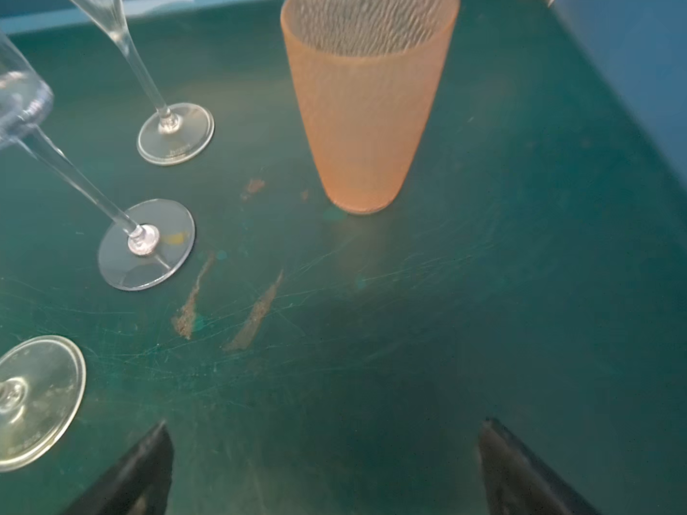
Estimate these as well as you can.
Work out whether, in its camera frame, the gripper shifts up or down to point straight at the dimpled orange cup.
Options: up | down
up
Before grasping the stem @ 36,142, what lateral and vertical alignment move is needed?
Options: left 13.0cm / down 6.1cm | right 13.0cm / up 6.1cm | right 13.0cm / down 6.1cm | left 13.0cm / up 6.1cm
left 13.0cm / up 6.1cm
What's the horizontal offset of the dimpled orange cup from the tool tip in this view?
Options: right 2.3cm | left 2.3cm
right 2.3cm
From the camera, how far is the dimpled orange cup?
Options: 69.3cm | 14.3cm | 24.2cm | 40.9cm
14.3cm
If I'm looking through this camera, how far away is the stem @ 36,142?
Options: 15.2cm | 8.6cm
15.2cm
